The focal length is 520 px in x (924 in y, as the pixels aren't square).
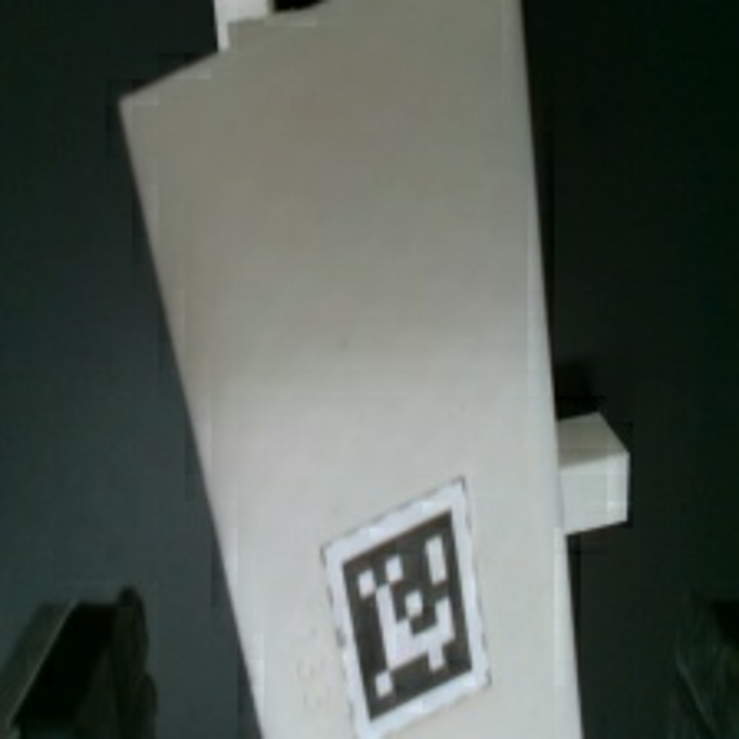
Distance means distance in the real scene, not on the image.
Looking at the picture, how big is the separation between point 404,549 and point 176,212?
1.86 inches

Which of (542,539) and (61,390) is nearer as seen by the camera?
(542,539)

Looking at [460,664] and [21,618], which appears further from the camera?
[21,618]

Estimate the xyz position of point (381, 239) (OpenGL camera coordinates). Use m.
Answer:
(0.001, 0.011, -0.079)

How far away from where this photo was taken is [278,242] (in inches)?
3.06

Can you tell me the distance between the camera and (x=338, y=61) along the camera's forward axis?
2.92 inches

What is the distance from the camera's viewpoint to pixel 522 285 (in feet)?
0.271

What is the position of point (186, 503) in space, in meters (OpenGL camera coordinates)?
(-0.096, -0.040, -0.266)

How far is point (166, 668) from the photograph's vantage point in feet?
0.926

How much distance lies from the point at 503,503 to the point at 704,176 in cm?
23.1

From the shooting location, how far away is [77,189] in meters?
0.236

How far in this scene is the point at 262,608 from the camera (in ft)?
0.290

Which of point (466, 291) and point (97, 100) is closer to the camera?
point (466, 291)

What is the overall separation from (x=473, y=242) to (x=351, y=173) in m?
0.020

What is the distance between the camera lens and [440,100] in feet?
0.251

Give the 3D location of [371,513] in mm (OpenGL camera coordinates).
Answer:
(-1, -14, -87)

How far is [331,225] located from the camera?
0.078m

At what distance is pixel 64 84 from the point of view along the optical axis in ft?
0.747

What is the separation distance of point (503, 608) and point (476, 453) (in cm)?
1.8

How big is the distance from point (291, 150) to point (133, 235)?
19.3 centimetres
